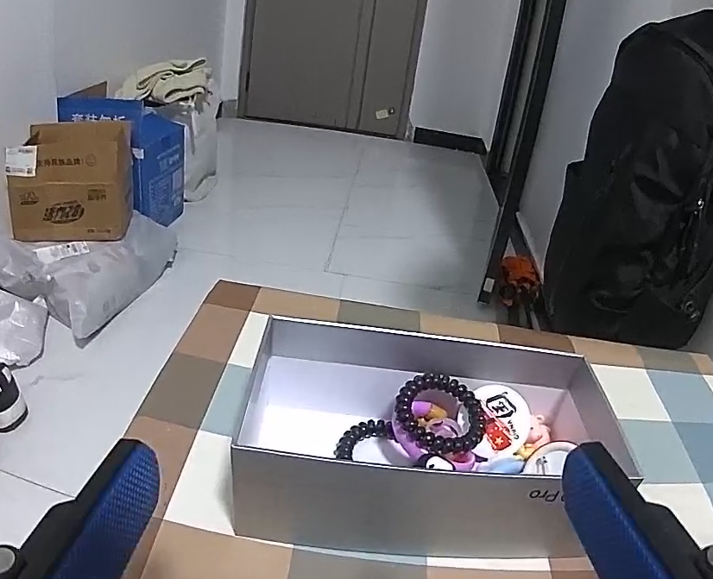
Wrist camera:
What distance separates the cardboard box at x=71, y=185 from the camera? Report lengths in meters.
0.963
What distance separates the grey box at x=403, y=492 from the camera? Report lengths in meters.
0.203
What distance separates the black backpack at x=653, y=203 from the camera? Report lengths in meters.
0.506
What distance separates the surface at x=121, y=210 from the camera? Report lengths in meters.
1.031
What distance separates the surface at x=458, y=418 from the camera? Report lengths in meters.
0.289
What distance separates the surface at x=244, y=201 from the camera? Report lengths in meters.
1.633
